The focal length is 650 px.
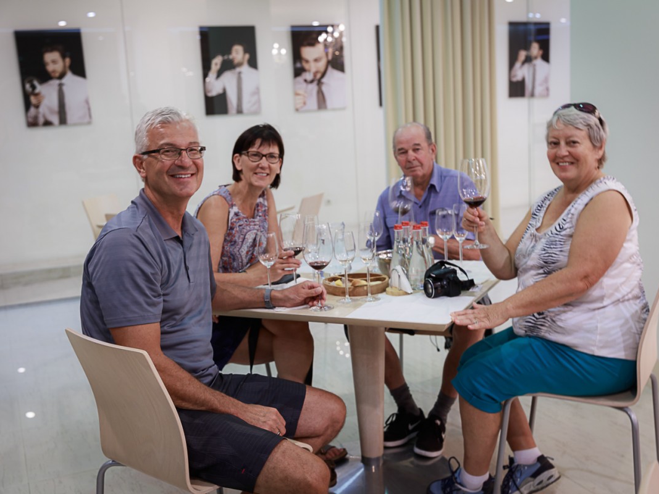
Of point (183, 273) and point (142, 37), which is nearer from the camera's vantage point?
point (183, 273)

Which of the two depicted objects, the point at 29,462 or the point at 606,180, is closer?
the point at 606,180

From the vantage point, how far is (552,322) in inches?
85.0

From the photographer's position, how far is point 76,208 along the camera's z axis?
5.13m

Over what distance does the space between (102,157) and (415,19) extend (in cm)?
269

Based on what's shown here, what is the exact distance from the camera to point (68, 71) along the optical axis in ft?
16.3

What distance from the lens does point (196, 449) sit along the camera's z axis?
172cm

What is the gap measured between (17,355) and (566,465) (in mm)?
3519

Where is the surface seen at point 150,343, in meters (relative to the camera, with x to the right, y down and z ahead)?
(-0.47, 0.26, 1.73)

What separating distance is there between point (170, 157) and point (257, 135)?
0.79m

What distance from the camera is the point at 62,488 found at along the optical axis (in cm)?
275

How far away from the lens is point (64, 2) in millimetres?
4907

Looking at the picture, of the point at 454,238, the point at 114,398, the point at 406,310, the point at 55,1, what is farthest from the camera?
the point at 55,1

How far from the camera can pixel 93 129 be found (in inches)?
199

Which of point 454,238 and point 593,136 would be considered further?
point 454,238

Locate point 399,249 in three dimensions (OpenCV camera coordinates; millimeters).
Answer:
(261, 8, 2402)

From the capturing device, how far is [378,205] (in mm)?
3182

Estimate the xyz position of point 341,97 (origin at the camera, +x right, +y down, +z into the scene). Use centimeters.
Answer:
(11, -130, 566)

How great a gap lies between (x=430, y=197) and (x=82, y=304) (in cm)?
179

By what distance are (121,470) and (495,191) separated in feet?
12.9

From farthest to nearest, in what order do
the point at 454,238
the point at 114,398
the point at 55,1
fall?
the point at 55,1 → the point at 454,238 → the point at 114,398

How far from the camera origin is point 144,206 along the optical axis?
1877 mm

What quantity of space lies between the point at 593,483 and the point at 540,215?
1.07 metres
